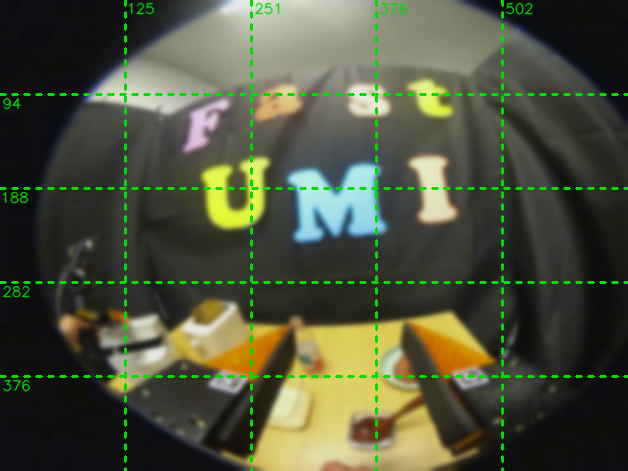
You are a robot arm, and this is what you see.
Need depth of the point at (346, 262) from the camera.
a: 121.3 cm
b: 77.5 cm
b
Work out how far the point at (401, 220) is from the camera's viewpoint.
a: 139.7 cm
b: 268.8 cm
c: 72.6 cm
c
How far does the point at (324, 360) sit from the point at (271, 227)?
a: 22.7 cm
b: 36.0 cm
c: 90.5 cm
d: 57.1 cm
d
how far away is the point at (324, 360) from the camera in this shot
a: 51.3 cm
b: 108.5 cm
a
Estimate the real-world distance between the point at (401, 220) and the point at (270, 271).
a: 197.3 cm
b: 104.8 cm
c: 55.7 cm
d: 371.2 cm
c
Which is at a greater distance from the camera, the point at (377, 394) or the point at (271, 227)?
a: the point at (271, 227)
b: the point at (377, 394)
a
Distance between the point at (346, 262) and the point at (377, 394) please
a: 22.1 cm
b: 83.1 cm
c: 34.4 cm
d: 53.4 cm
d
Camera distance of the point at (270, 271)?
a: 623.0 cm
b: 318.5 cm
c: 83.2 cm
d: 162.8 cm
c
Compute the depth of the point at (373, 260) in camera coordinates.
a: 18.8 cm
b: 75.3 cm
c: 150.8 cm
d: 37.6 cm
b
